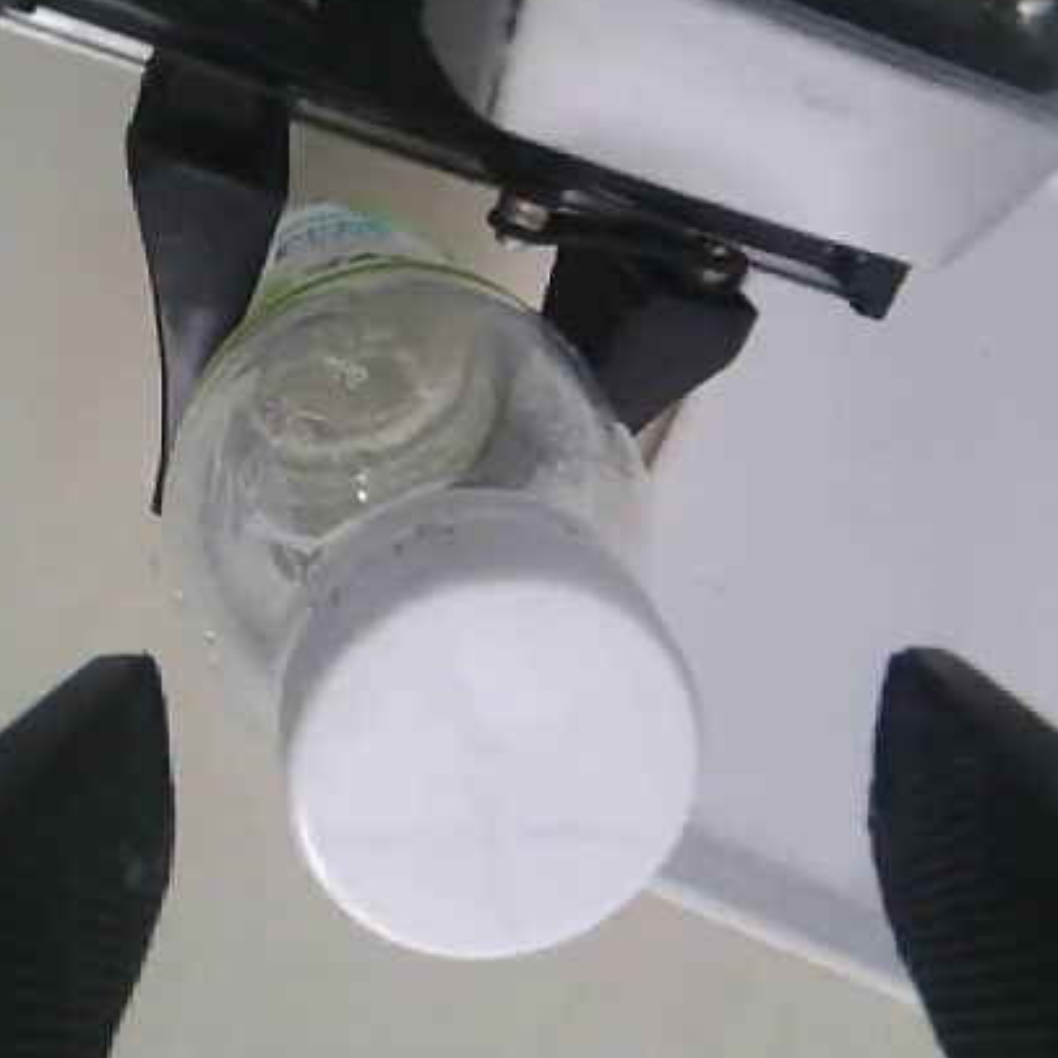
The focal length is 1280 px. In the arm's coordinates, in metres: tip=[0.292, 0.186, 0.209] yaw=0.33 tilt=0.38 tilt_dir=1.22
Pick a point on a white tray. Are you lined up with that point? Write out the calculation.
White tray: pixel (1017, 472)
Where the gripper would land: (528, 750)
Error right in the image ≈ 0.229 m
Error up in the image ≈ -0.008 m (measured parallel to the ground, though from here the point appears above the landing spot)
Image right, in the arm's axes = (cos(yaw), sin(yaw)) = (cos(0.33), sin(0.33)) = (0.946, 0.324)
Image up, in the arm's axes = (-sin(yaw), cos(yaw)) = (-0.324, 0.946)
Move = error right · image right + error up · image up = 0.229 · (0.946, 0.324) + (-0.008) · (-0.324, 0.946) = (0.219, 0.067) m
Target = tip + move = (0.292, 0.186) + (0.219, 0.067) = (0.511, 0.253) m
Distance to move = √(0.219² + 0.067²) = 0.229 m
Lined up (within 0.02 m)? 0.229 ≥ 0.02, so no
